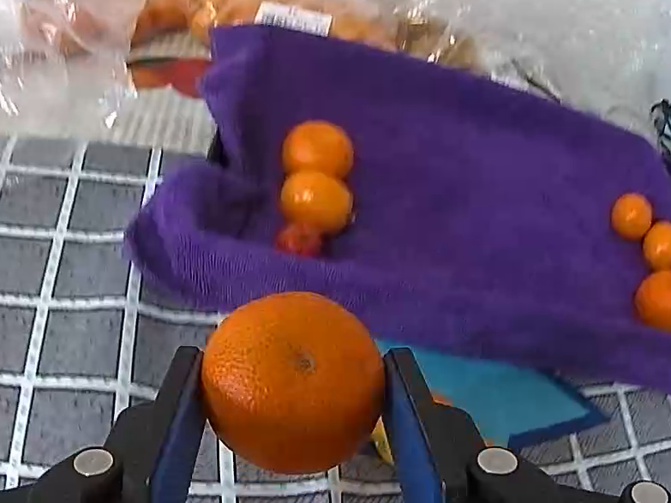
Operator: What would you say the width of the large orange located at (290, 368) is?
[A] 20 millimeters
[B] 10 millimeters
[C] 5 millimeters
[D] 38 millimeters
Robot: [D]
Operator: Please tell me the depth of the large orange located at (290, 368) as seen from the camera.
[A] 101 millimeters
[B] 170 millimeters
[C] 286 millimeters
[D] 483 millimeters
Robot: [A]
